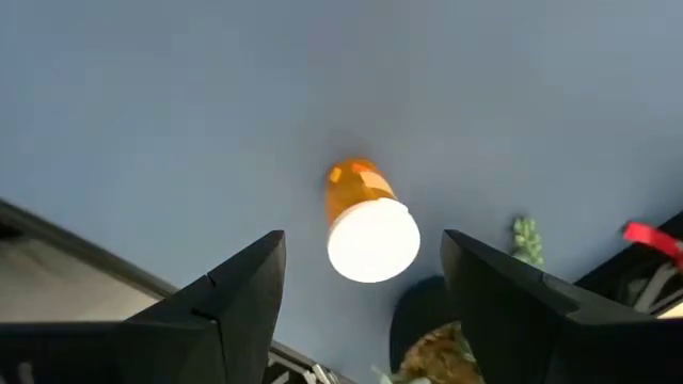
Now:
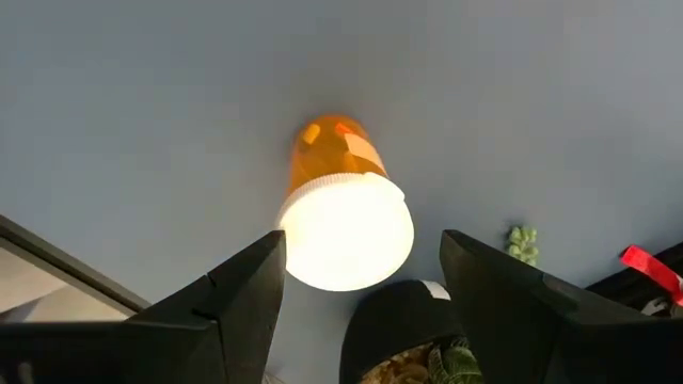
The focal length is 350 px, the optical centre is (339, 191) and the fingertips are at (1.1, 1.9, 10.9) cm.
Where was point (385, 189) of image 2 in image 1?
[395, 209]
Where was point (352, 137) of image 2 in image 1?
[365, 173]
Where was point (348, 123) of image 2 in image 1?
[362, 162]
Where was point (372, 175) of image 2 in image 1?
[384, 199]
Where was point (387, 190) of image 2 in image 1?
[396, 209]
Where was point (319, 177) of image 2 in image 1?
[348, 207]
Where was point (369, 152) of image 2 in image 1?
[380, 182]
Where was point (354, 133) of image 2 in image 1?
[367, 170]
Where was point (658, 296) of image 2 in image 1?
[667, 262]
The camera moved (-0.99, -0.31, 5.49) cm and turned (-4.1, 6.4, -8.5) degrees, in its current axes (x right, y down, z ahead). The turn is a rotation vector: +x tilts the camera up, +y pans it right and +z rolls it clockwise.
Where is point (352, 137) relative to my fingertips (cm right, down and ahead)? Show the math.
Same point in image 1: (365, 173)
Lens distortion: small
With the camera's turn undone = (365, 173) rotated by (4.1, -6.4, 8.5) degrees = (330, 149)
Disparity in x = 330 − 352 = -22 px
Pixels from centre = 330 − 339 = -9 px
Depth = (focal length × move right − pixels from centre × move ahead) / disparity = (350 × (-0.99) − (-9) × 5.49) / (-22) = (-346.5 − (-49.41)) / (-22) = -297.09 / (-22) = 13.5 cm
Right of the camera = (x − centre x) × depth / focal length = (352 − 339) × 13.5 / 350 = 0.5 cm
Down from the camera = (y − centre y) × depth / focal length = (137 − 191) × 13.5 / 350 = -2.1 cm
Offset = (right, down, depth) − fingertips = (0.5, -2.1, 13.5) − (1.1, 1.9, 10.9) = (-0.6, -4.0, 2.6) cm
If I closed now, would that point be between the fingertips? no
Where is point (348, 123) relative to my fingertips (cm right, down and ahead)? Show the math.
Same point in image 1: (362, 162)
Lens distortion: small
With the camera's turn undone = (362, 162) rotated by (4.1, -6.4, 8.5) degrees = (329, 138)
Disparity in x = 329 − 348 = -19 px
Pixels from centre = 329 − 339 = -10 px
Depth = (focal length × move right − pixels from centre × move ahead) / disparity = (350 × (-0.99) − (-10) × 5.49) / (-19) = (-346.5 − (-54.9)) / (-19) = -291.6 / (-19) = 15.3 cm
Right of the camera = (x − centre x) × depth / focal length = (348 − 339) × 15.3 / 350 = 0.4 cm
Down from the camera = (y − centre y) × depth / focal length = (123 − 191) × 15.3 / 350 = -3.0 cm
Offset = (right, down, depth) − fingertips = (0.4, -3.0, 15.3) − (1.1, 1.9, 10.9) = (-0.7, -4.9, 4.4) cm
If I closed now, would that point be between the fingertips? no
